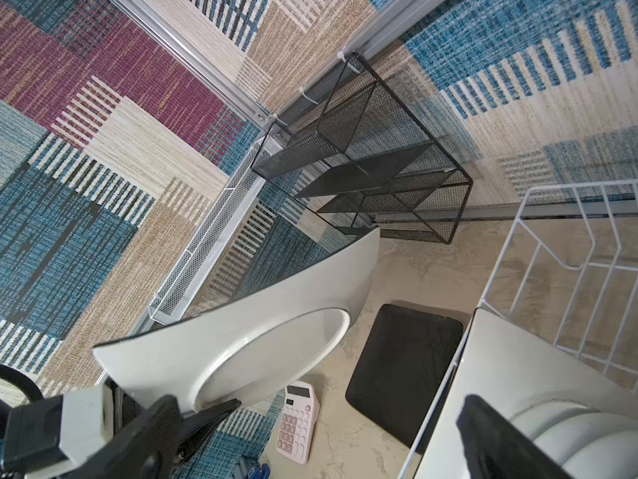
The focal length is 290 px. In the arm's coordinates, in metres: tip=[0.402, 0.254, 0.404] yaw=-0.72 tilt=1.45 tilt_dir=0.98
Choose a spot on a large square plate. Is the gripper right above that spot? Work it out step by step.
Large square plate: at (252, 316)
Where the gripper would land: below the image
Error right in the image ≈ -0.073 m
Error up in the image ≈ 0.090 m
Image right, in the arm's axes = (cos(yaw), sin(yaw)) = (cos(-0.72), sin(-0.72)) = (0.752, -0.659)
Image up, in the arm's axes = (-sin(yaw), cos(yaw)) = (0.659, 0.752)
Move = error right × image right + error up × image up = -0.073 × (0.752, -0.659) + 0.090 × (0.659, 0.752) = (0.004, 0.116) m
Target = tip + move = (0.402, 0.254) + (0.004, 0.116) = (0.406, 0.370) m
Distance to move = √(0.004² + 0.116²) = 0.116 m
Lined up (within 0.02 m)? 0.116 ≥ 0.02, so no
